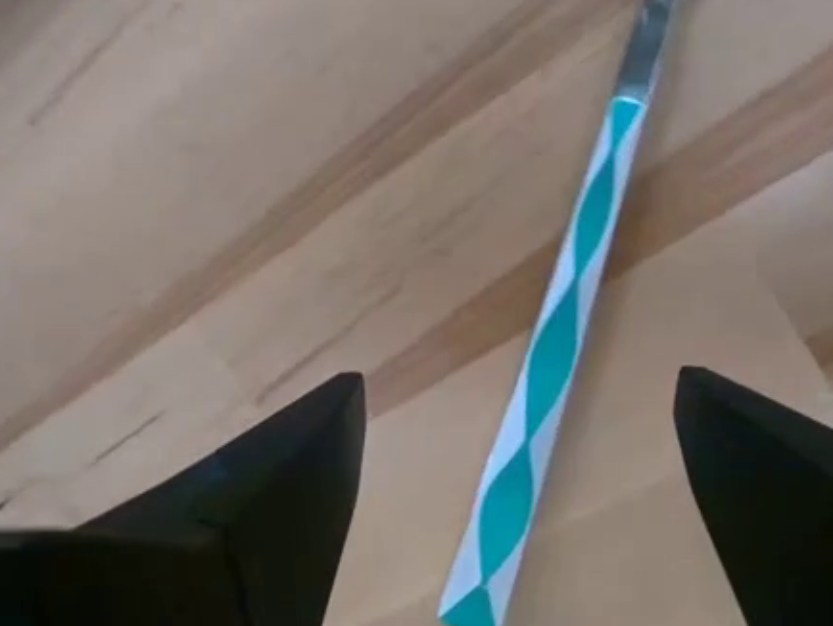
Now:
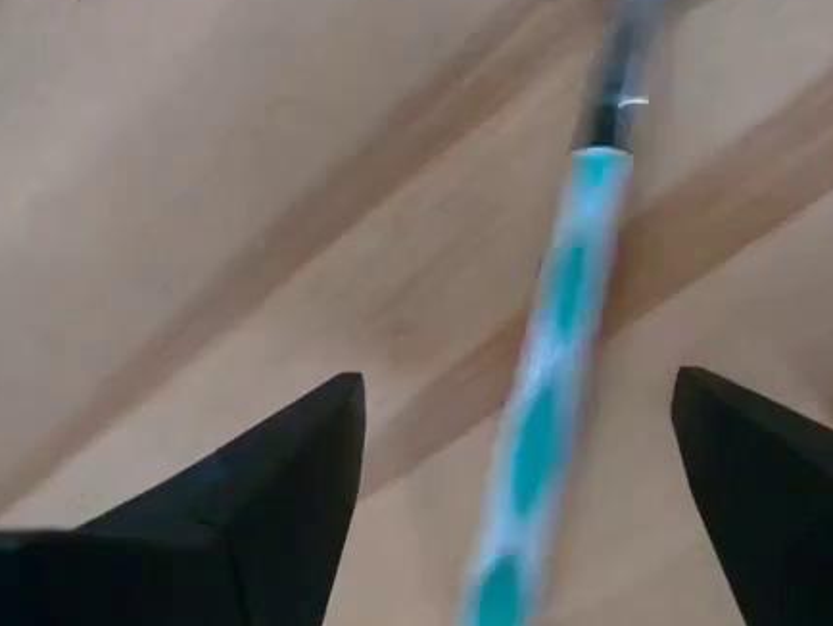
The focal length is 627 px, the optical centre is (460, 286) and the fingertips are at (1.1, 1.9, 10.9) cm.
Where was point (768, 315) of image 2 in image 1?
[765, 258]
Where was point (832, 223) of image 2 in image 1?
[829, 178]
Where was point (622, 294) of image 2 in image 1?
[640, 232]
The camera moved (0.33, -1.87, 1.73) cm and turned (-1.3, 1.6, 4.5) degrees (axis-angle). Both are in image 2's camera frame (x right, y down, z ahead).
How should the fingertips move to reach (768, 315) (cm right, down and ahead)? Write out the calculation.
In image 1: (765, 258)
Lens distortion: small
Without the rotation = (765, 258) rotated by (1.3, -1.6, -4.5) degrees = (741, 221)
Parallax in y = 221 - 315 = -94 px
Pixels from centre = 221 - 286 = -65 px
Depth = (focal length · move down - pixels from centre · move ahead) / parallax = (627 · (-1.87) - (-65) · 1.73) / (-94) = (-1172.49 - (-112.45)) / (-94) = -1060.04 / (-94) = 11.3 cm
Right of the camera = (x - centre x) · depth / focal length = (768 - 460) · 11.3 / 627 = 5.6 cm
Down from the camera = (y - centre y) · depth / focal length = (315 - 286) · 11.3 / 627 = 0.5 cm
Offset = (right, down, depth) - fingertips = (5.6, 0.5, 11.3) - (1.1, 1.9, 10.9) = (4.5, -1.4, 0.4) cm
Would the fingertips close on that exact spot? maybe
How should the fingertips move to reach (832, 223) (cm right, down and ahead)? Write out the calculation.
In image 1: (829, 178)
Lens distortion: small
Without the rotation = (829, 178) rotated by (1.3, -1.6, -4.5) degrees = (797, 137)
Parallax in y = 137 - 223 = -86 px
Pixels from centre = 137 - 286 = -149 px
Depth = (focal length · move down - pixels from centre · move ahead) / parallax = (627 · (-1.87) - (-149) · 1.73) / (-86) = (-1172.49 - (-257.77)) / (-86) = -914.72 / (-86) = 10.6 cm
Right of the camera = (x - centre x) · depth / focal length = (832 - 460) · 10.6 / 627 = 6.3 cm
Down from the camera = (y - centre y) · depth / focal length = (223 - 286) · 10.6 / 627 = -1.1 cm
Offset = (right, down, depth) - fingertips = (6.3, -1.1, 10.6) - (1.1, 1.9, 10.9) = (5.2, -3.0, -0.3) cm
Would the fingertips close on that exact spot? no
